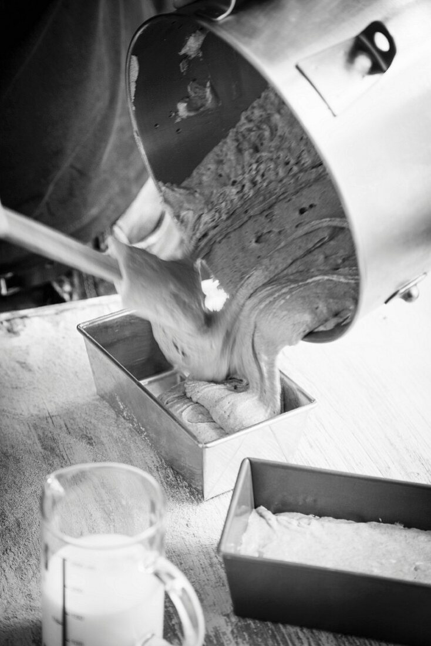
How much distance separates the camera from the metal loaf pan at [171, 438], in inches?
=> About 37.7 inches.
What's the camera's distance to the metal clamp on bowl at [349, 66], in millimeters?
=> About 783 millimeters.
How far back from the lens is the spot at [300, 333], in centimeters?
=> About 92.3 centimeters.
